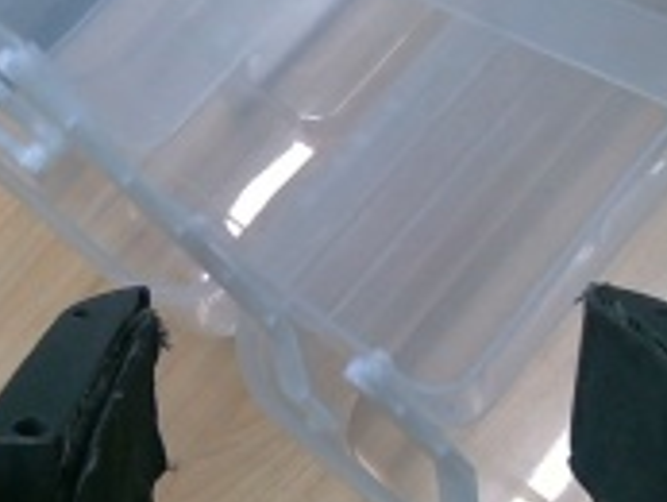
The spot at pixel (67, 295) lies at roughly 38 centimetres from the camera.
The 3D distance between the spot at pixel (661, 345) and the spot at pixel (645, 264) comes to 25 centimetres.
The actual distance between the spot at pixel (167, 500) and the spot at pixel (67, 295) is close to 11 centimetres.
Going straight from the spot at pixel (402, 500) to the spot at pixel (603, 310) covers 22 centimetres.
The spot at pixel (645, 264) lies at roughly 32 centimetres from the camera.
From the camera's viewpoint, the closer of the spot at pixel (603, 310) and the spot at pixel (167, 500) is the spot at pixel (603, 310).
